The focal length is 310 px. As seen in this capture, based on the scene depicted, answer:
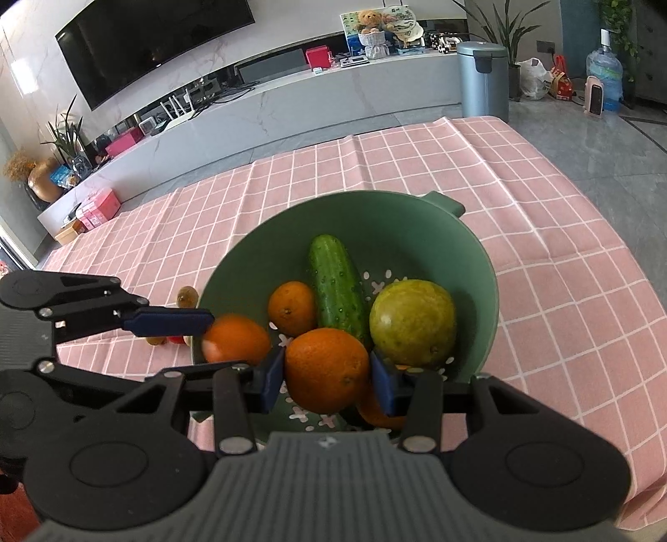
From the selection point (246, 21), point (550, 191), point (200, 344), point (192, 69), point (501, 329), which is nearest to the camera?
point (200, 344)

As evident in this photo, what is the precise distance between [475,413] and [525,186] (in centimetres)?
34.8

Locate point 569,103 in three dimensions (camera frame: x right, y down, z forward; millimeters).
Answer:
(1501, -1111, 1264)

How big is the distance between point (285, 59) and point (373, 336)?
1.835m

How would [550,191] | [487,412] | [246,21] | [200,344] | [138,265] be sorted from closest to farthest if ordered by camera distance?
1. [487,412]
2. [200,344]
3. [550,191]
4. [138,265]
5. [246,21]

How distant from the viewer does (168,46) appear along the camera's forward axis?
118.5 cm

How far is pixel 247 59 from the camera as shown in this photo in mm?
1419

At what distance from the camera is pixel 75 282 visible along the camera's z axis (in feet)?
0.469

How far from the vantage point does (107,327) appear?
142mm

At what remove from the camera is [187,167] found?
1.637 meters

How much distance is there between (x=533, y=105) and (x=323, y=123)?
4.052 feet

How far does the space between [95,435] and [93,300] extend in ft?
0.401

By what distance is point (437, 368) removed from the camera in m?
0.184

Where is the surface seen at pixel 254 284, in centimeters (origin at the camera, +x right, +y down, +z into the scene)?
(-6.1, 0.3, 24.9)

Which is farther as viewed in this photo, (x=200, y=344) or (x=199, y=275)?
(x=199, y=275)

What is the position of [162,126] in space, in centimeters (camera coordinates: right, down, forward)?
(-100.1, -92.8, 152.1)

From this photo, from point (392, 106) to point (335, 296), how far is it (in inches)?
62.08

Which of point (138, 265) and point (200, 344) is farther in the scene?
point (138, 265)

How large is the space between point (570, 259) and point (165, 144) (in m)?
1.894

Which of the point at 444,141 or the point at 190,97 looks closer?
the point at 444,141

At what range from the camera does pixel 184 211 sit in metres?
0.479

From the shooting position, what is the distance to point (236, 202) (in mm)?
444

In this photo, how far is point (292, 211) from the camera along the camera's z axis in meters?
0.250
